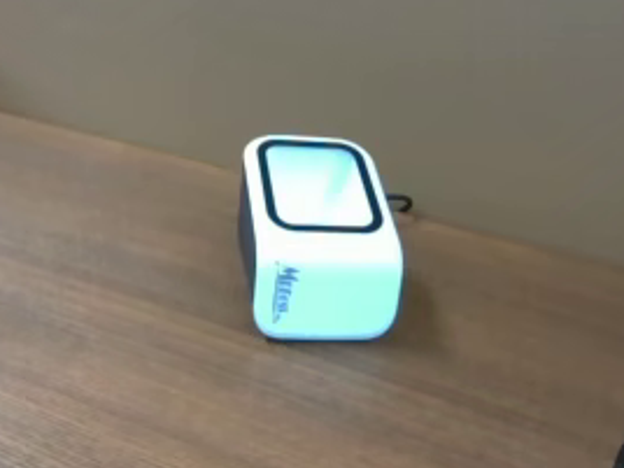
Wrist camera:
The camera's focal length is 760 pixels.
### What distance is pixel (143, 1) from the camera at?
25.4 inches.

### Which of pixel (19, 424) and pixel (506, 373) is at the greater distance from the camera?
Pixel (506, 373).

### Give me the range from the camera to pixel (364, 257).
17.7 inches.

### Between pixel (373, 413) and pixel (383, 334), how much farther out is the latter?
2.7 inches.

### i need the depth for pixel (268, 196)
18.3 inches.

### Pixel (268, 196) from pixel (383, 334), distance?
4.4 inches.

